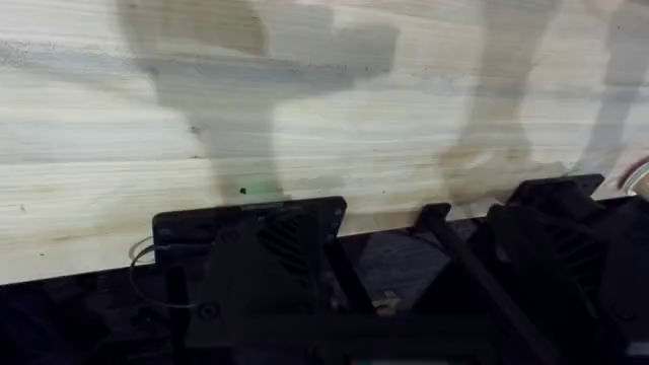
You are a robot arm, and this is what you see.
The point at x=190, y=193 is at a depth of 33.9 cm.
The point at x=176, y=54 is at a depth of 25.8 cm.
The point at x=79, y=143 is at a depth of 27.3 cm.
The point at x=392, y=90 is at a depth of 34.7 cm.
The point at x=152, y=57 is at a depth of 25.3 cm.
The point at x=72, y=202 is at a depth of 30.1 cm.
